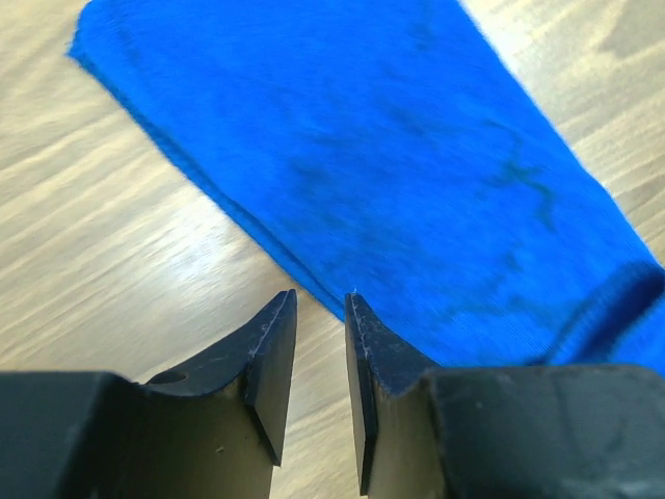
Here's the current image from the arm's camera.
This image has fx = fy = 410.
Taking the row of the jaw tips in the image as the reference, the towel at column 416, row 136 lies above it.
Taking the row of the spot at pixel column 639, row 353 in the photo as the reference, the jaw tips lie above it.
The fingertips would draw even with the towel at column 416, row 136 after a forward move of 7 cm.
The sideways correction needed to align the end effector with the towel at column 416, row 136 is 4 cm right.
